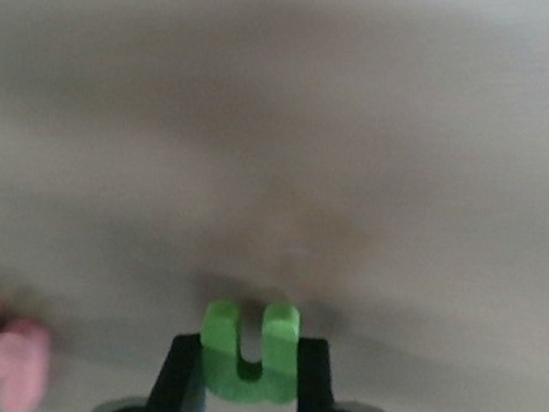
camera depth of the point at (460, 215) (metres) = 0.157
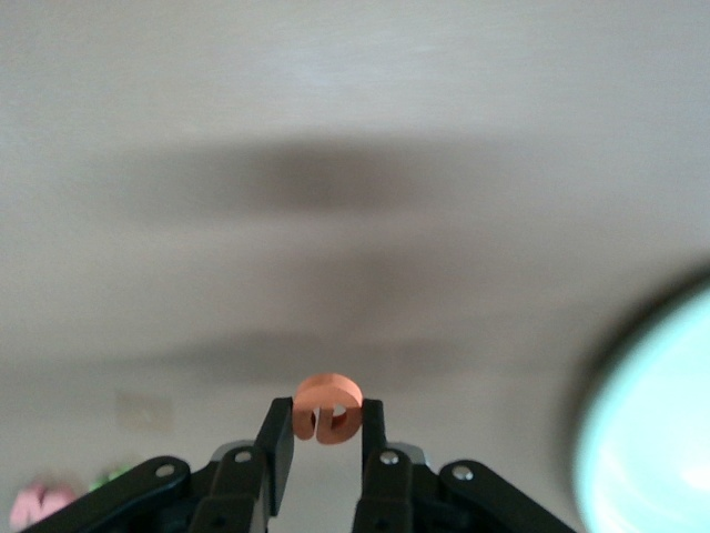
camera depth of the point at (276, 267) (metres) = 0.197
